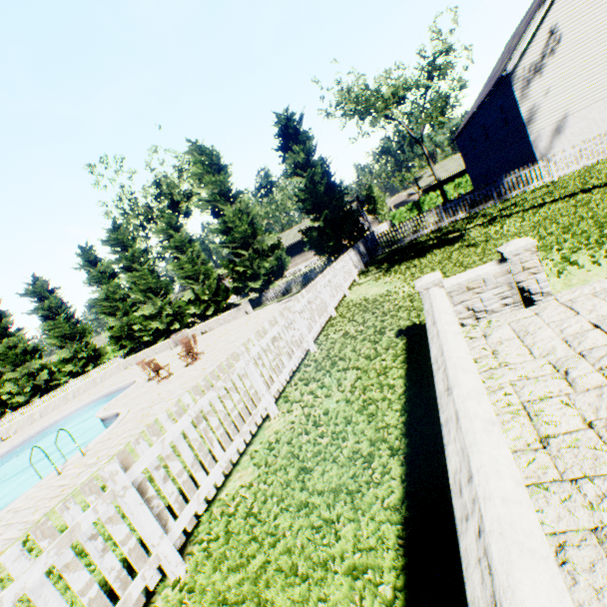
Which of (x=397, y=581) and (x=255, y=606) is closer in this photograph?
(x=397, y=581)

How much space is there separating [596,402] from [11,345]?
158 ft

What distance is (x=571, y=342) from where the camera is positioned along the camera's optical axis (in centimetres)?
367

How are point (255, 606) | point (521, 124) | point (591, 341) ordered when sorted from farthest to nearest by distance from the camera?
1. point (521, 124)
2. point (591, 341)
3. point (255, 606)

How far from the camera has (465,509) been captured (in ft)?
5.17

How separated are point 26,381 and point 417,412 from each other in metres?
45.1

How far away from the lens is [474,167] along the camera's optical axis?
3103 cm

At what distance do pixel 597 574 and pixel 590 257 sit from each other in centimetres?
577

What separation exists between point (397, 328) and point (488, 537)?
5.54 m

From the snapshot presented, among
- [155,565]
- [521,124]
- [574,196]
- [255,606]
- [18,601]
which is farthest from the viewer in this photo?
[521,124]

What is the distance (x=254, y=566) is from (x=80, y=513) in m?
1.59

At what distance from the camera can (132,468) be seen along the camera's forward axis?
3.24m

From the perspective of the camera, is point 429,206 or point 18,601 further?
point 429,206

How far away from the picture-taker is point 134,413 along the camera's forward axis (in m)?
10.8

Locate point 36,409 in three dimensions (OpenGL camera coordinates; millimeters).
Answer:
(-19169, -7655, -23120)

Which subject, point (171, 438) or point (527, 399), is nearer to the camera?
point (527, 399)

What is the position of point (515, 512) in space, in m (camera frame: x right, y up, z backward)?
(0.98, -0.97, -1.44)

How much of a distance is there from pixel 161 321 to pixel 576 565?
30.0m

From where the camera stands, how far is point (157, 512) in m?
3.32

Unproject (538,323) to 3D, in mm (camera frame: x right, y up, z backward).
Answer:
(3257, -287, -4371)

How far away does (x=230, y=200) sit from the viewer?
26208 millimetres

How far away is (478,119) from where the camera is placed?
24010 millimetres

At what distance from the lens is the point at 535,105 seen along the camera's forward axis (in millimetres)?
16561
